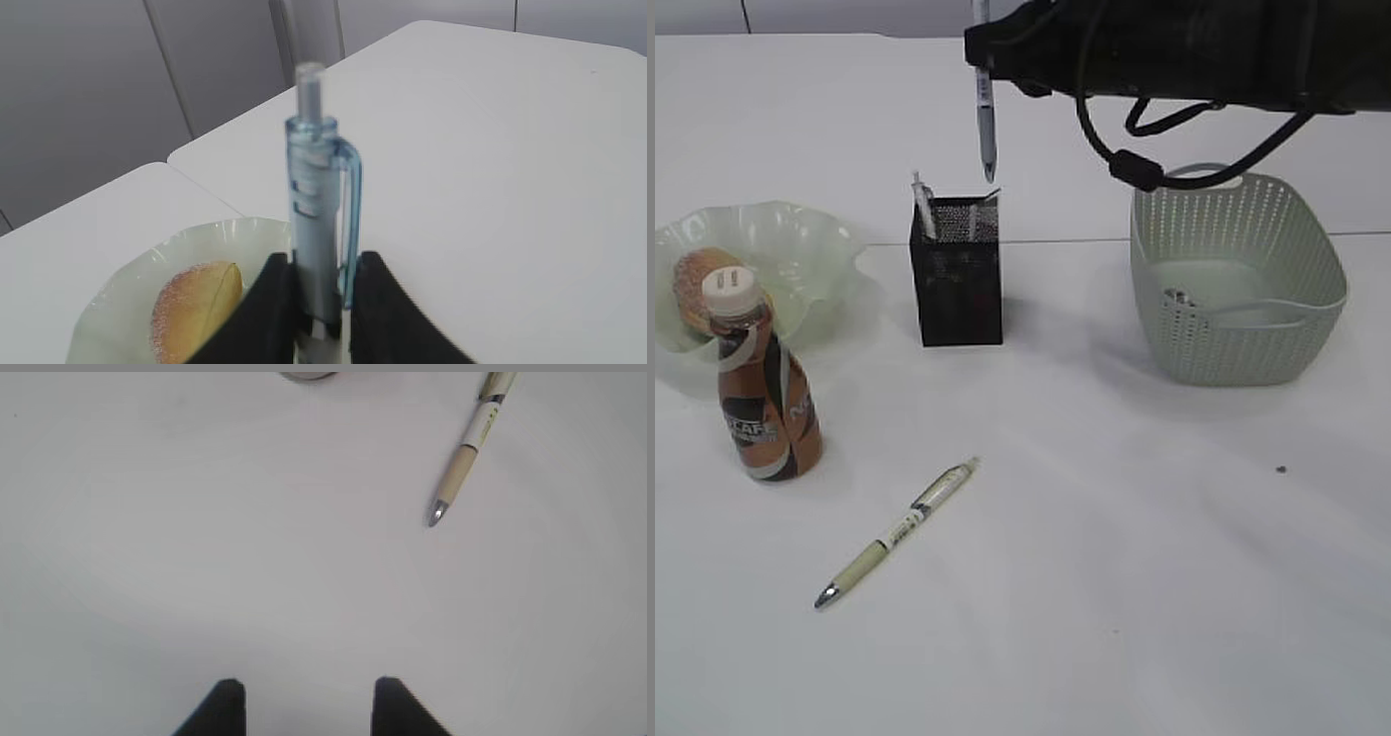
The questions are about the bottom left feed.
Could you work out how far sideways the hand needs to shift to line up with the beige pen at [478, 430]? Right 10.7 centimeters.
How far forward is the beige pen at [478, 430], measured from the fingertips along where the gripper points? Around 24.5 centimeters.
